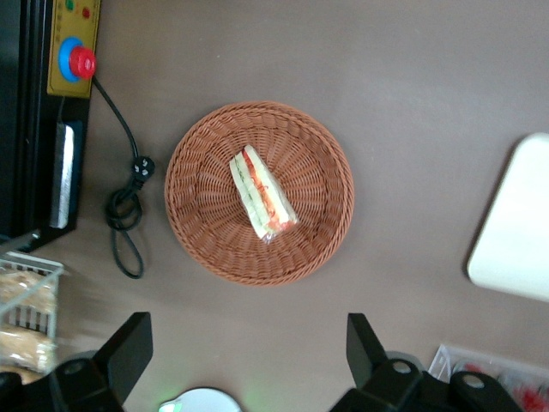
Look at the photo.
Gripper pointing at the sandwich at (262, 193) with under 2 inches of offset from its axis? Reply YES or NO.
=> YES
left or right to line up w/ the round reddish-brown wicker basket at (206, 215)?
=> left
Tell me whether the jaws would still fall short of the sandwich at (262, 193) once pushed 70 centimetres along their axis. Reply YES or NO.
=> NO
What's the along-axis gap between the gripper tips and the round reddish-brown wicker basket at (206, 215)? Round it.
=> 0.41 metres
